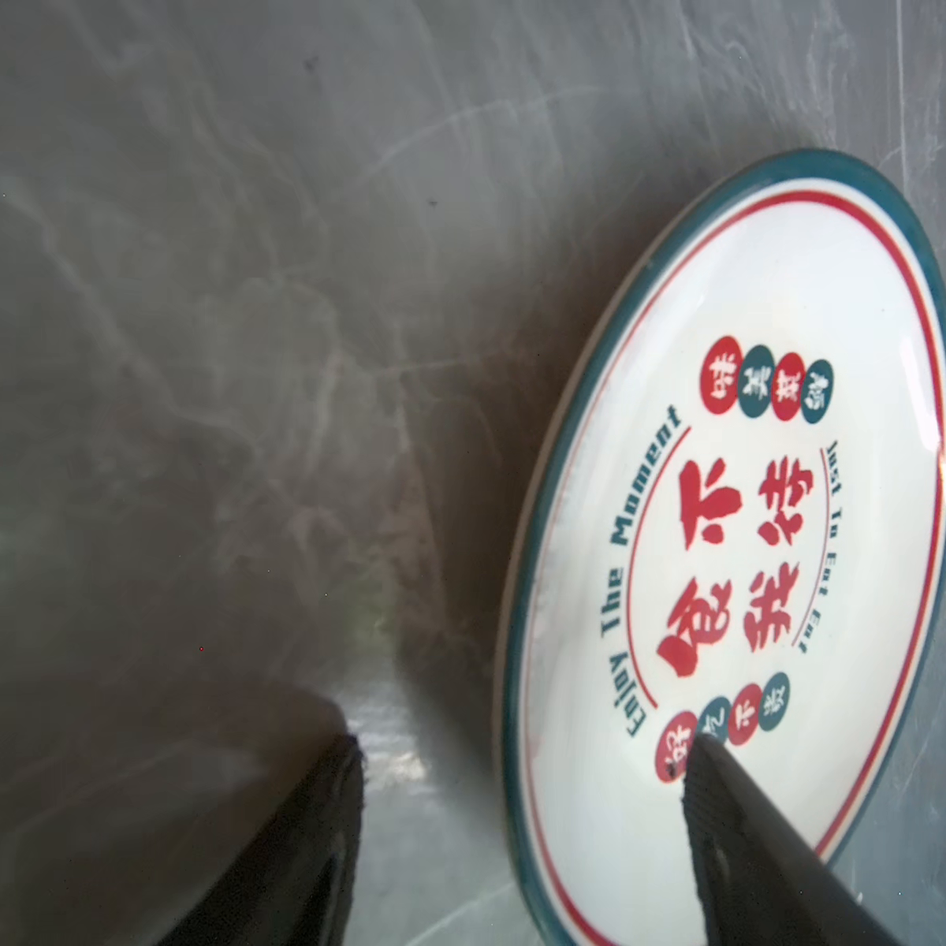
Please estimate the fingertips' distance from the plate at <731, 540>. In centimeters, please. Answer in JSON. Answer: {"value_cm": 8.3}
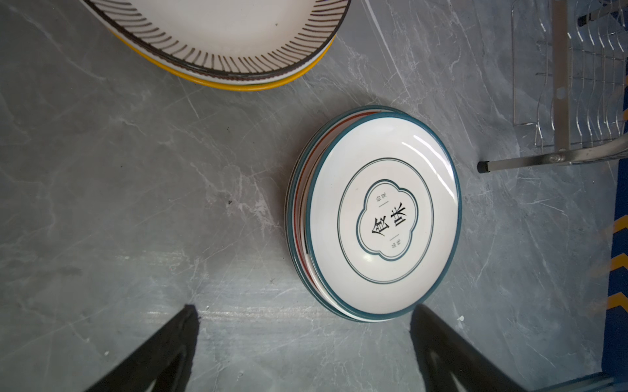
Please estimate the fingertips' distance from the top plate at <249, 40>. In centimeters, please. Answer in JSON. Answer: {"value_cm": 18.7}
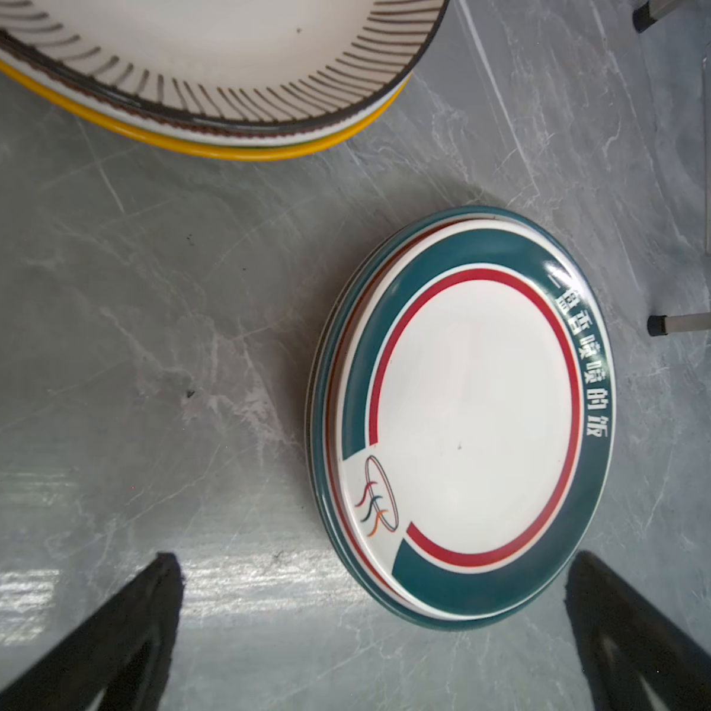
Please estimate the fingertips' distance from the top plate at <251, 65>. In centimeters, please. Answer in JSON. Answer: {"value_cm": 16.7}
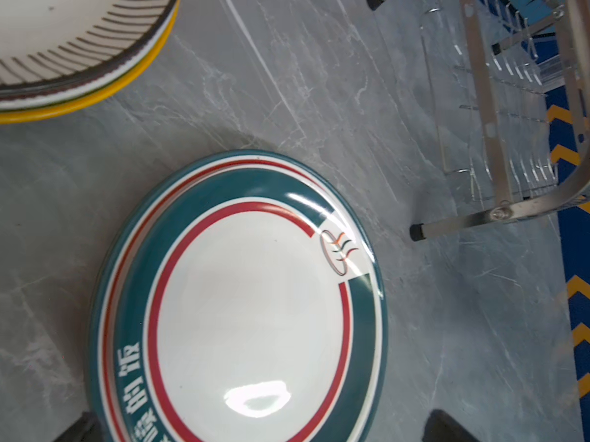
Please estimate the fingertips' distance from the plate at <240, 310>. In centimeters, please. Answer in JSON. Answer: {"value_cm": 10.4}
